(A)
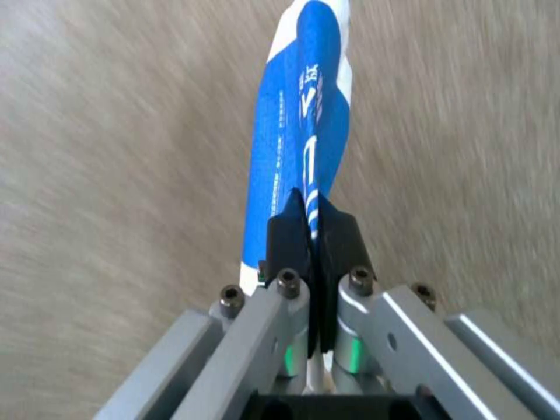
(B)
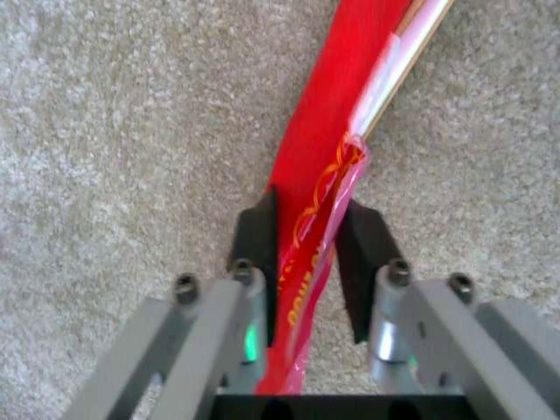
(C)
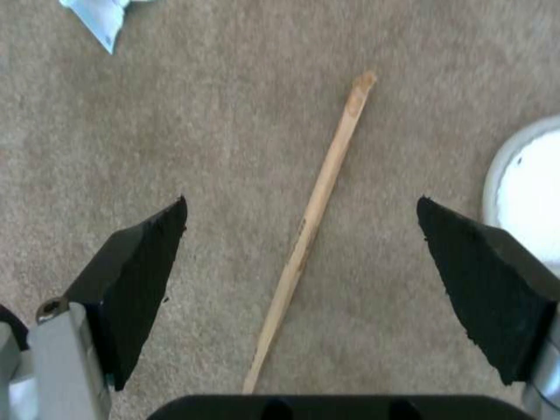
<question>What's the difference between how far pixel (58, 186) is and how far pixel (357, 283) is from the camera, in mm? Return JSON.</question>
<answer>{"value_mm": 87}</answer>
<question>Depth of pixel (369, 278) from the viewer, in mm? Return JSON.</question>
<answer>{"value_mm": 227}</answer>
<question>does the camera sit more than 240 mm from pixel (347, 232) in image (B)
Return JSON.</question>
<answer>{"value": false}</answer>
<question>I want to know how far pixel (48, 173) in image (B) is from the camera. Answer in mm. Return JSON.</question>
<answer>{"value_mm": 175}</answer>
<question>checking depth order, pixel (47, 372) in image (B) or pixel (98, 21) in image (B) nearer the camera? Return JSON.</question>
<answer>{"value": "pixel (98, 21) in image (B)"}</answer>
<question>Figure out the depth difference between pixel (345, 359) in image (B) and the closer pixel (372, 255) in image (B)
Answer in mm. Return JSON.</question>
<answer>{"value_mm": 81}</answer>
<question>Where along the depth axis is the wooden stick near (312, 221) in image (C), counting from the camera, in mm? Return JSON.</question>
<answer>{"value_mm": 224}</answer>
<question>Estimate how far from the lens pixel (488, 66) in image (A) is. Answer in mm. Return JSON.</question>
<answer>{"value_mm": 180}</answer>
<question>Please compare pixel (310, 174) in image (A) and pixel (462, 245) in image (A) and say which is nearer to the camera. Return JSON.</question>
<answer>{"value": "pixel (310, 174) in image (A)"}</answer>
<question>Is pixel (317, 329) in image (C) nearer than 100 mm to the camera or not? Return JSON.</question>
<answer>{"value": false}</answer>
